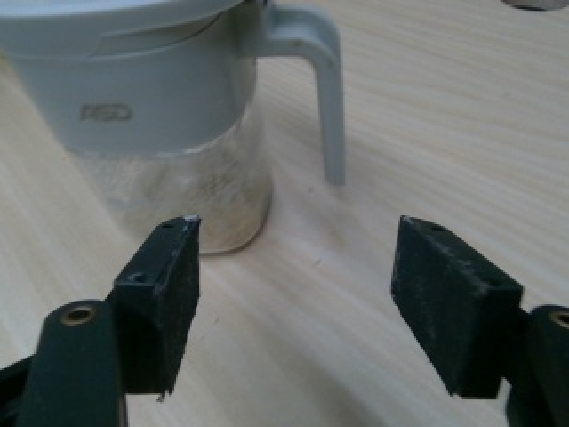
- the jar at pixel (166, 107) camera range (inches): 4.6
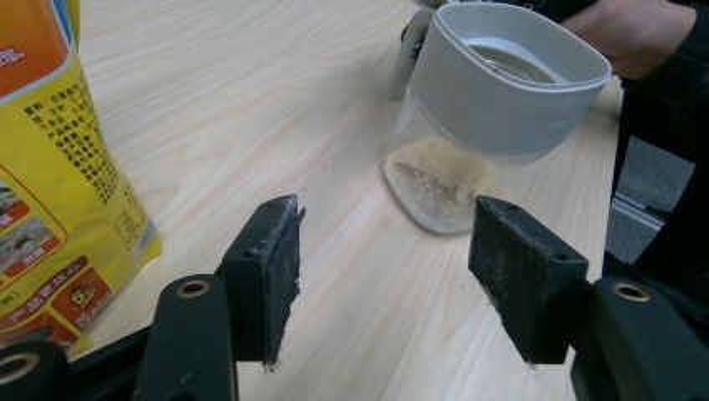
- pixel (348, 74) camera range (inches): 12.4
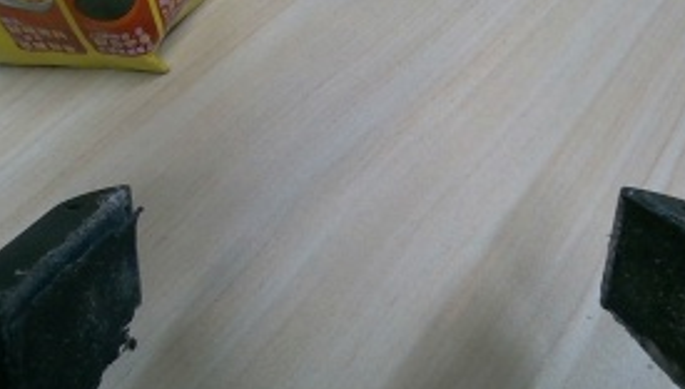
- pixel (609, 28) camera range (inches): 6.3
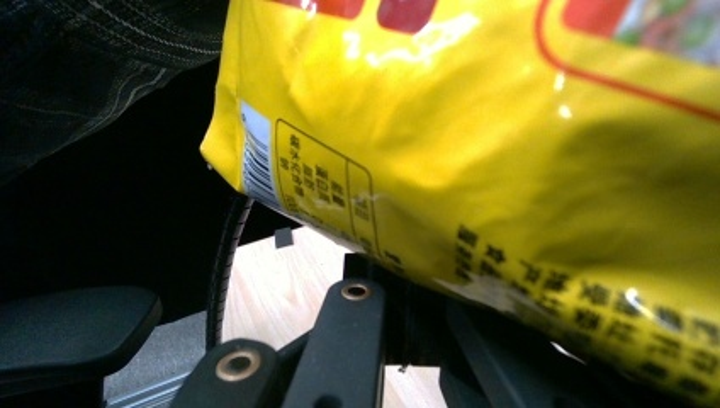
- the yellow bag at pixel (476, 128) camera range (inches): 1.9
